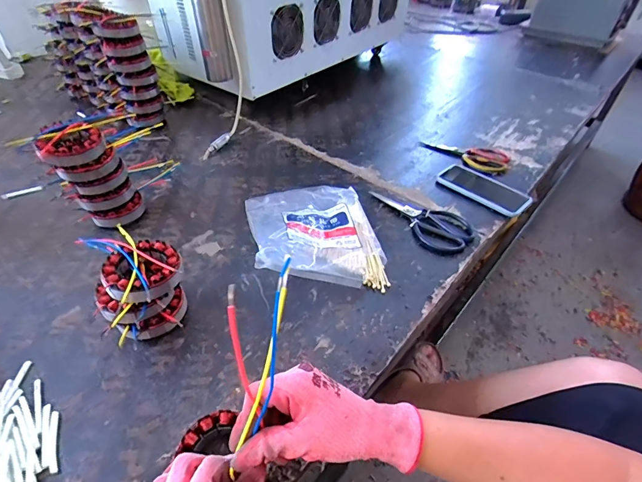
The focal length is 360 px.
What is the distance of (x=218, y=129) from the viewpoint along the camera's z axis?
87.6 cm

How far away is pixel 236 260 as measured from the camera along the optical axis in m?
0.568

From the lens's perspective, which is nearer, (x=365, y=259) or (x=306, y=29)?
(x=365, y=259)

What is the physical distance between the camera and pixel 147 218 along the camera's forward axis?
639 mm

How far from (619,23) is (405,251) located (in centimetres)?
127.1

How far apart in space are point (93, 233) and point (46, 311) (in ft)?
0.518

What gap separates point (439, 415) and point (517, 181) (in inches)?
22.59

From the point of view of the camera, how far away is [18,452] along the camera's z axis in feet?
1.160

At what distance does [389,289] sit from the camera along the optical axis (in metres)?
0.528

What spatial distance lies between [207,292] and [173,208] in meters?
0.220

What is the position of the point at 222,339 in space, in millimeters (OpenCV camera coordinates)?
(-127, 126, 464)

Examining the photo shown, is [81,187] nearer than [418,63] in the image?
Yes

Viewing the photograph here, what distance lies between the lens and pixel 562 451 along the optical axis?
0.293 meters

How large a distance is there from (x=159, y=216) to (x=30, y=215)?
0.226 meters

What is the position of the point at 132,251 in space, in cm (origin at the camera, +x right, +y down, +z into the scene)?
(-23.0, 1.3, 44.1)

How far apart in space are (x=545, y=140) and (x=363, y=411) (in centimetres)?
84.4

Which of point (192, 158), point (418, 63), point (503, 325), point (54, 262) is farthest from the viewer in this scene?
point (418, 63)

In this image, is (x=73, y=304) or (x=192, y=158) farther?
(x=192, y=158)

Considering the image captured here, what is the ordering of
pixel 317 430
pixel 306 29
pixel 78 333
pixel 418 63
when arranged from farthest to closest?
1. pixel 418 63
2. pixel 306 29
3. pixel 78 333
4. pixel 317 430

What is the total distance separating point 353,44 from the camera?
1114mm

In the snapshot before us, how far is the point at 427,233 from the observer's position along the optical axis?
61.1 centimetres

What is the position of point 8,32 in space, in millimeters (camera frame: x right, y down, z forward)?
(-980, -654, 1131)

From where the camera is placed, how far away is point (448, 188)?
0.722 metres
